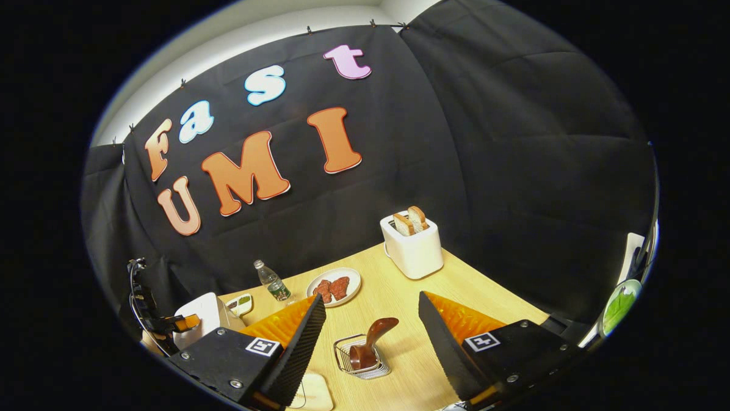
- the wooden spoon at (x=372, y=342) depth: 9 inches.
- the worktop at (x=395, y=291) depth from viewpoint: 19 inches.
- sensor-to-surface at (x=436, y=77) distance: 29 inches.
